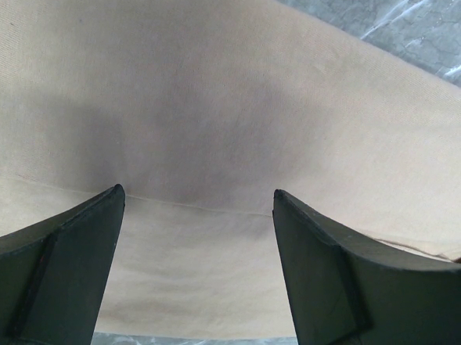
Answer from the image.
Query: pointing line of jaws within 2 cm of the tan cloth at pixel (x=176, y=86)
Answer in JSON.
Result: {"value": false}
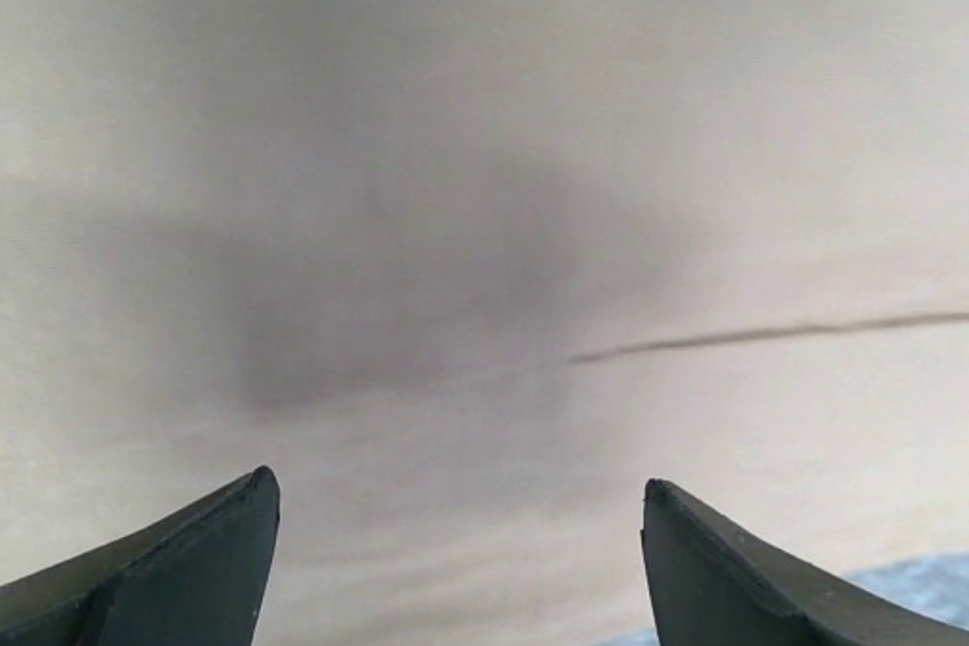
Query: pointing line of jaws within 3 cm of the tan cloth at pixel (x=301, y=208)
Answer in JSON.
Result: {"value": false}
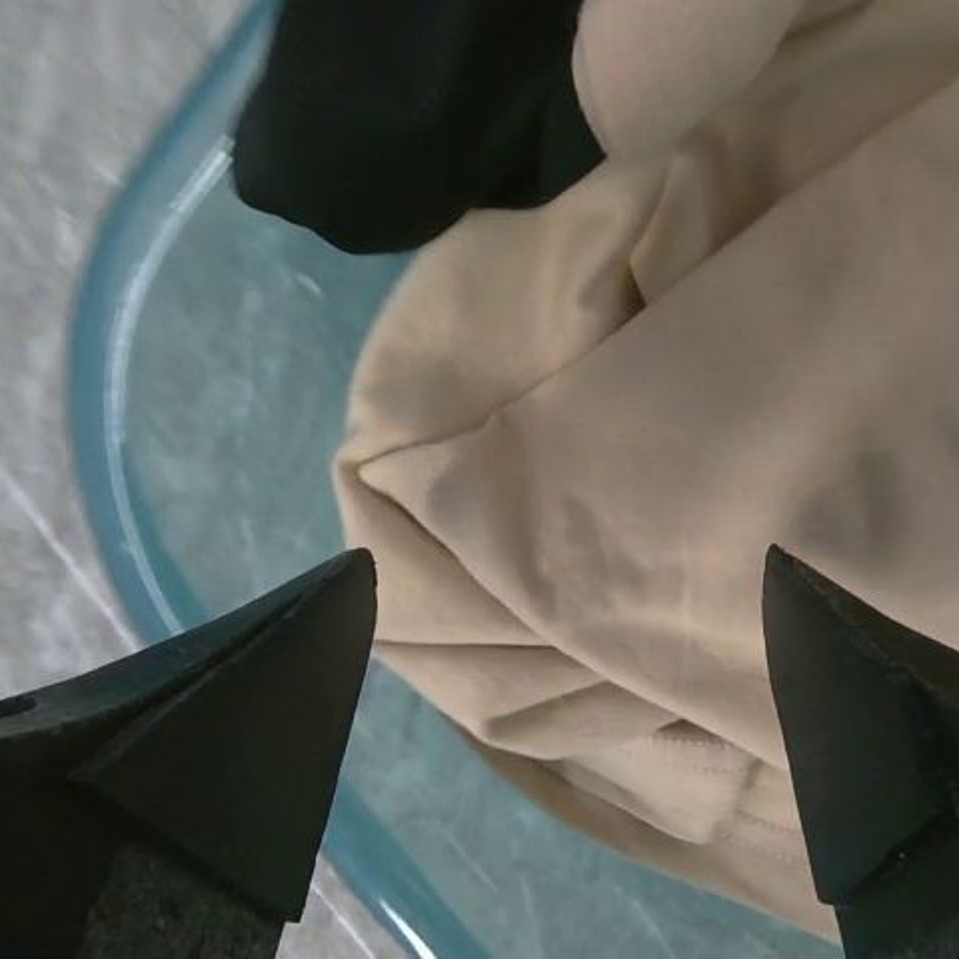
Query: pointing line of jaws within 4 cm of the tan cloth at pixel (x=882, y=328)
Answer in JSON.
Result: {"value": false}
